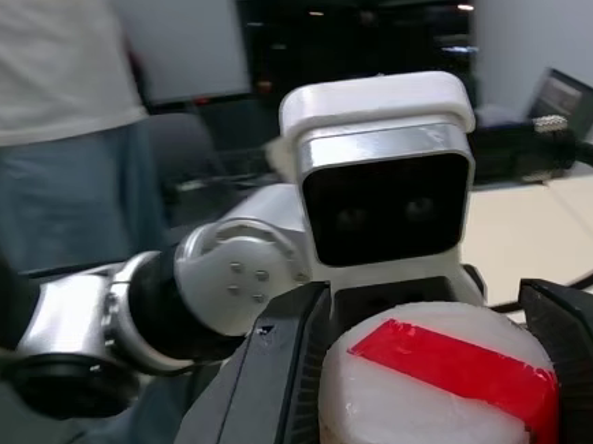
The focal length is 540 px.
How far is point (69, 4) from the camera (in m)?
0.873
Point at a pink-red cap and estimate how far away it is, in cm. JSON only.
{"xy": [436, 418], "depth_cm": 7.5}
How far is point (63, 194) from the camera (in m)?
0.884
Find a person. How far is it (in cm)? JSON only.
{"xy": [36, 40], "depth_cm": 85.5}
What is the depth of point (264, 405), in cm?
6.6
